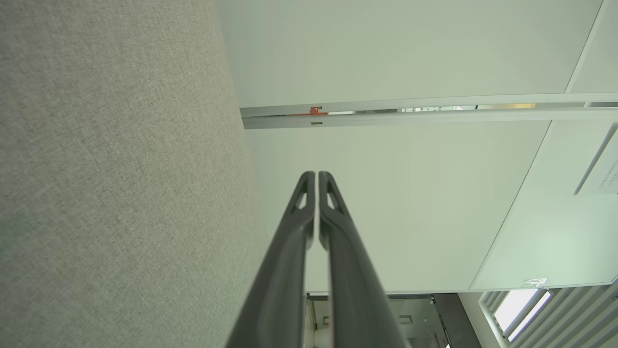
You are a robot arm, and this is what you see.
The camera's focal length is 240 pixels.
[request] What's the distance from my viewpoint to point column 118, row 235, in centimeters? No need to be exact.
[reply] About 16 centimeters.
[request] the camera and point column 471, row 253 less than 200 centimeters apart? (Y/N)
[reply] Y.
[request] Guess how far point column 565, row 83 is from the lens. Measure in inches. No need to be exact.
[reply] 25 inches from the camera.
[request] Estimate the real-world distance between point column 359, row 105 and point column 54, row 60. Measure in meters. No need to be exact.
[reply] The distance is about 0.67 meters.
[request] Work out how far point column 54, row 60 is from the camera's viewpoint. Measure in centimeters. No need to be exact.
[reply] About 12 centimeters.
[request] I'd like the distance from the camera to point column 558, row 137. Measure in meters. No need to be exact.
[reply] The depth is 0.74 meters.
